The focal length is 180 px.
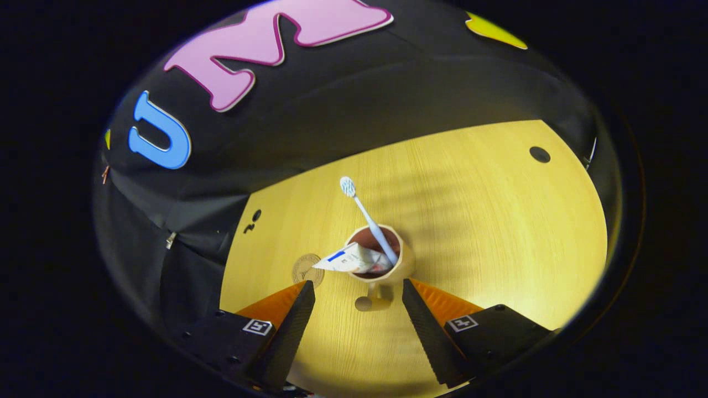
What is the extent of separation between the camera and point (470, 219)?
0.249 metres

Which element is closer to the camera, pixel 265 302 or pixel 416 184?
pixel 265 302

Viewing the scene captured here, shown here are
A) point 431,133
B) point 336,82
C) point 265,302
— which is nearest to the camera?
point 265,302

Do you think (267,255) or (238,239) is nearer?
(267,255)

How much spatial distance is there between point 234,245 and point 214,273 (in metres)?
0.411

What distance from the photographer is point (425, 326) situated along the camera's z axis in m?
0.074

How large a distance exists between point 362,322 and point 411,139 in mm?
453

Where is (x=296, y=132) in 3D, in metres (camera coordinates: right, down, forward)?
(-0.128, -0.179, 0.350)

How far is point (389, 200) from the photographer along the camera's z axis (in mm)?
351

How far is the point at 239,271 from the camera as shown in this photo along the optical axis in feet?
1.487

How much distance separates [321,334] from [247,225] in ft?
1.674

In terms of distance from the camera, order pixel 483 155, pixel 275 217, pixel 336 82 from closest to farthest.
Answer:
pixel 336 82 < pixel 483 155 < pixel 275 217

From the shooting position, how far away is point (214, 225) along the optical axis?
67.6 cm

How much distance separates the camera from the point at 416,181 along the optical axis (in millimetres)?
345

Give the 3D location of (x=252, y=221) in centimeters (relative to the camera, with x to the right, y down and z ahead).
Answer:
(-37.1, 7.6, 56.9)

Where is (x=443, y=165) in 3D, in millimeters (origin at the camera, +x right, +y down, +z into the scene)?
(187, -91, 332)

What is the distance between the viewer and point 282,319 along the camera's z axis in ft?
0.249

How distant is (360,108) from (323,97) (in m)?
0.076

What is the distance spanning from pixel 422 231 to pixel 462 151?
0.741ft

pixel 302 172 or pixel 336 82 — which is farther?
pixel 302 172

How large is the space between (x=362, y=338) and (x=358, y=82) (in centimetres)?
49.1

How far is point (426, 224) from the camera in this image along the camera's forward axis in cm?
28.6

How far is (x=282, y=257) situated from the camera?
0.400 meters
